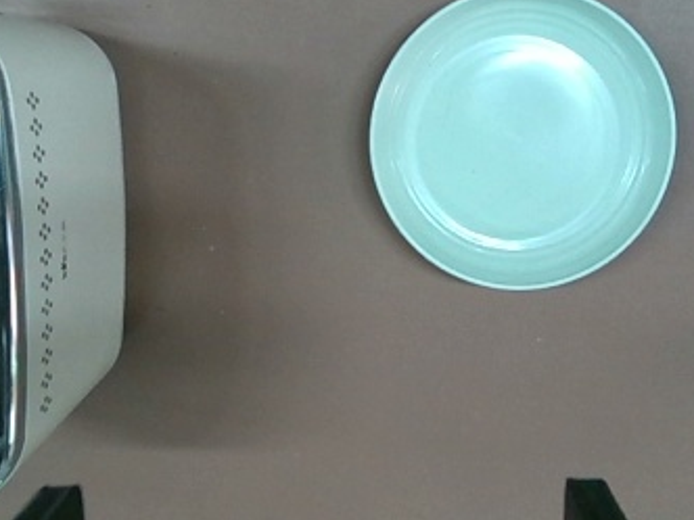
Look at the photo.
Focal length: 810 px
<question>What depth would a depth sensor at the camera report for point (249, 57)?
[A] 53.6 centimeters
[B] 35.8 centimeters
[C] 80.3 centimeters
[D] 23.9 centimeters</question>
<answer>A</answer>
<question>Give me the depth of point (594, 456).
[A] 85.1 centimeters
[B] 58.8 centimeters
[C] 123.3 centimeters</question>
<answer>B</answer>
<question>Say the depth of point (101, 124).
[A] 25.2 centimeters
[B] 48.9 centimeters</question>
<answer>B</answer>
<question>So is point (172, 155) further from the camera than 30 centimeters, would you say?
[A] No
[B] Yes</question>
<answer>B</answer>
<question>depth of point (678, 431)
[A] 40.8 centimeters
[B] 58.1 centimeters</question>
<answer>B</answer>
